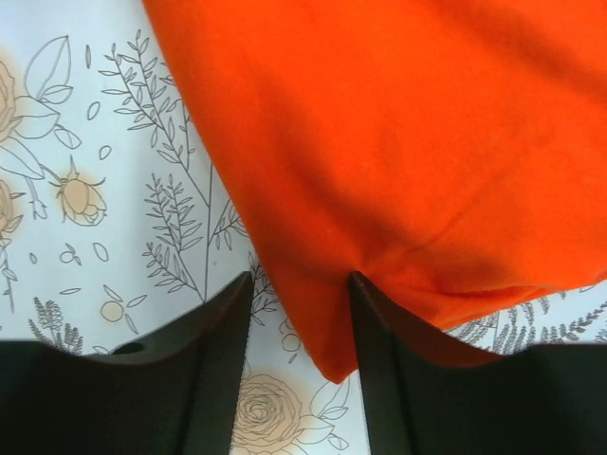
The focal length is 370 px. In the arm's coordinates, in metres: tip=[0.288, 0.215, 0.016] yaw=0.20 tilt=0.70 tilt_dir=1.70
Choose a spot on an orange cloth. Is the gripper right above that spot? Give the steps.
Orange cloth: at (413, 144)
Where the gripper would land: (300, 279)
Gap right in the image ≈ 0.042 m
Gap up in the image ≈ 0.053 m
Image right, in the arm's axes = (cos(yaw), sin(yaw)) = (cos(0.20), sin(0.20)) = (0.980, 0.199)
Image up, in the arm's axes = (-sin(yaw), cos(yaw)) = (-0.199, 0.980)
Move = gap right × image right + gap up × image up = 0.042 × (0.980, 0.199) + 0.053 × (-0.199, 0.980) = (0.031, 0.060) m
Goal = tip + move = (0.288, 0.215) + (0.031, 0.060) = (0.319, 0.275) m
Length of the move = √(0.031² + 0.060²) = 0.068 m
Lined up (within 0.02 m)? 0.068 ≥ 0.02, so no
